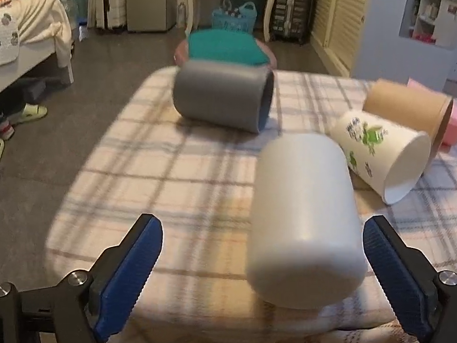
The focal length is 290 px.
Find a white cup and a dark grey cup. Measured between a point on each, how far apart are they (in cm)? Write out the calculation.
White cup: pixel (387, 154), depth ≈ 22.4 cm
Dark grey cup: pixel (220, 94), depth ≈ 29.3 cm
Offset across the image ≈ 15.5 cm
Depth offset = 29.3 − 22.4 = 6.9 cm
Straight-line distance = √(offset across the image² + depth offset²) = √(15.5² + 6.9²) = 17.0 cm
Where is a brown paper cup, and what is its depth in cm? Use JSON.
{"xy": [419, 109], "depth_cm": 25.8}
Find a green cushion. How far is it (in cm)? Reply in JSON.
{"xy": [213, 44], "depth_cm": 71.8}
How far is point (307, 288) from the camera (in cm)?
13.3
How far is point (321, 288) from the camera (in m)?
0.133
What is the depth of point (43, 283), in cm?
55.2
